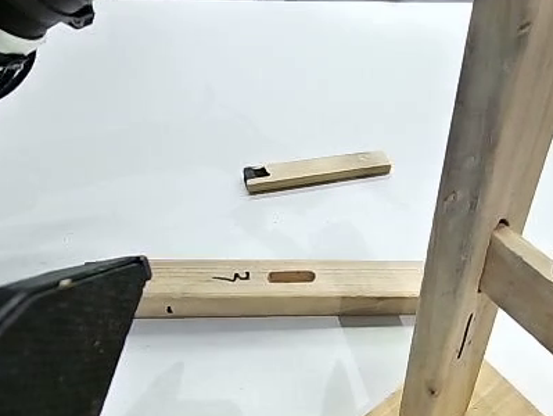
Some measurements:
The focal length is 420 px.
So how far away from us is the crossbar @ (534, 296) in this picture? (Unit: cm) 13.0 cm
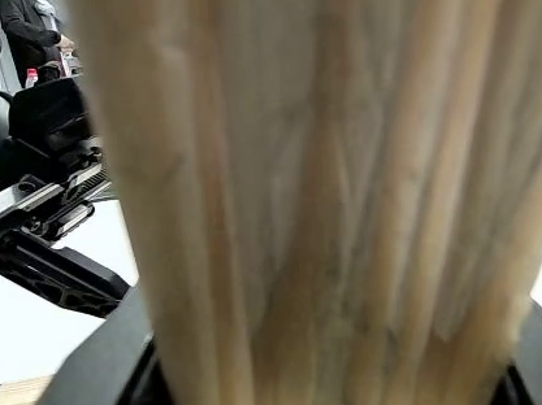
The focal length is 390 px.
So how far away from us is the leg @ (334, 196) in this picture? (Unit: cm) 4.7 cm
